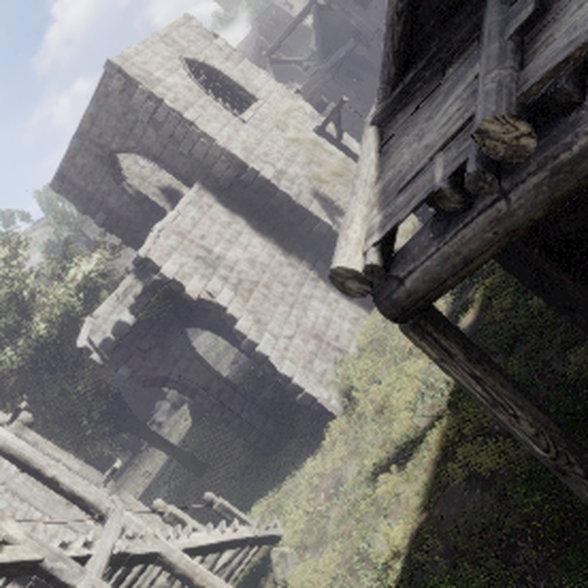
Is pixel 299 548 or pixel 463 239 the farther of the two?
pixel 299 548

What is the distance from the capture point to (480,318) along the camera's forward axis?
1632 centimetres

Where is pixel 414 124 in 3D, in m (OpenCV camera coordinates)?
(1.22, -1.80, 7.22)

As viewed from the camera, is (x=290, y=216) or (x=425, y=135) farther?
(x=290, y=216)

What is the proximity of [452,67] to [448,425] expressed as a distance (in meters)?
8.62

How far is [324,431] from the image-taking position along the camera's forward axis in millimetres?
18768

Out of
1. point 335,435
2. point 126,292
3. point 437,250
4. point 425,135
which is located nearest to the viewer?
point 437,250

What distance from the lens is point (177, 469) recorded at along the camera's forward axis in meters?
28.4

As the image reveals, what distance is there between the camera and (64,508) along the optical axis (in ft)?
51.7

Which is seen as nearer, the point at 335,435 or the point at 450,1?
the point at 450,1

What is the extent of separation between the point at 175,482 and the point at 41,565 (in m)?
17.7

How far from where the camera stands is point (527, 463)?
34.4ft

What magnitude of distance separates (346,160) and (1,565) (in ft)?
60.8

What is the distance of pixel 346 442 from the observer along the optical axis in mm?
18051

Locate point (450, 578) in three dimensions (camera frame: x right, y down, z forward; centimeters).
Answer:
(229, 427, 1118)

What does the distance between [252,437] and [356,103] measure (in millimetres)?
21295

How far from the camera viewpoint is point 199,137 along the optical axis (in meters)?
21.1

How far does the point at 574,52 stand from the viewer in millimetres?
4748

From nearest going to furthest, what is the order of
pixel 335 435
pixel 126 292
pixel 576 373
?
1. pixel 576 373
2. pixel 335 435
3. pixel 126 292

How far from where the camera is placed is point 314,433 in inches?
771

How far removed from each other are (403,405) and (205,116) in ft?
36.3

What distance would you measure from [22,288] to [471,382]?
18915 millimetres

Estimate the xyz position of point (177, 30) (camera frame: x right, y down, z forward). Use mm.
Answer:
(-4300, -9649, 23807)
